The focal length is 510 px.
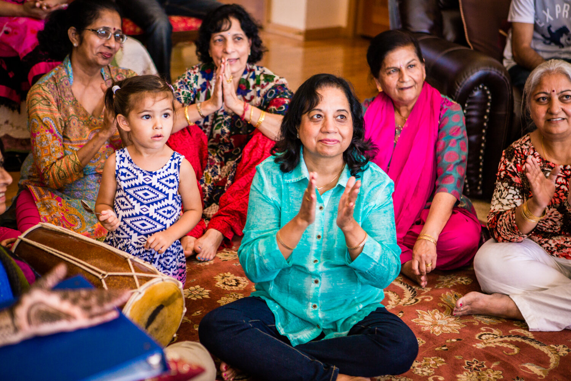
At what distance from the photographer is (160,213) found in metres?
1.86

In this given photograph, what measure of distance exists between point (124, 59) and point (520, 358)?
8.25 feet

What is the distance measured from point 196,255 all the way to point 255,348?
1002 mm

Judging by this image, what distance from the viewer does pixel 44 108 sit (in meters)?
2.23

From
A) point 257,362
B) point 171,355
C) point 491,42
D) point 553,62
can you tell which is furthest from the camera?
point 491,42

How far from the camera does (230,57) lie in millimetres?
2547

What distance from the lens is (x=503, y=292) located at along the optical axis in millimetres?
1979

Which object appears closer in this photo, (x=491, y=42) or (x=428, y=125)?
(x=428, y=125)

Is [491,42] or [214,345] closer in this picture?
[214,345]

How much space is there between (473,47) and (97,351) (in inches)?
117

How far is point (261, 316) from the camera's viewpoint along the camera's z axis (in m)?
1.56

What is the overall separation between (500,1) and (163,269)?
2.70 metres

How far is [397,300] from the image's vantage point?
2.07m

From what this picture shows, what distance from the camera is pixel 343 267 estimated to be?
5.10 ft

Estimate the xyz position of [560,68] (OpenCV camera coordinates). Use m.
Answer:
(1.03, -0.45, 1.91)

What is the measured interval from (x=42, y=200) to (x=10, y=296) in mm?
1259

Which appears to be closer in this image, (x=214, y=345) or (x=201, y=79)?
(x=214, y=345)

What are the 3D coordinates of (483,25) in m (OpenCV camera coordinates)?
(1.23, -1.03, 3.18)

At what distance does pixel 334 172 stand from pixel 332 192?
3.3 inches

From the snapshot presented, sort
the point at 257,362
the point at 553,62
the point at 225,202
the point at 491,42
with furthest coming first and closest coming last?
the point at 491,42, the point at 225,202, the point at 553,62, the point at 257,362

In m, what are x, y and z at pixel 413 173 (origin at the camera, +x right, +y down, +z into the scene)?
(0.57, -0.08, 2.28)

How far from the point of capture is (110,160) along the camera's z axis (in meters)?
1.85

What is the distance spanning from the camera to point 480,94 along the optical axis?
269cm
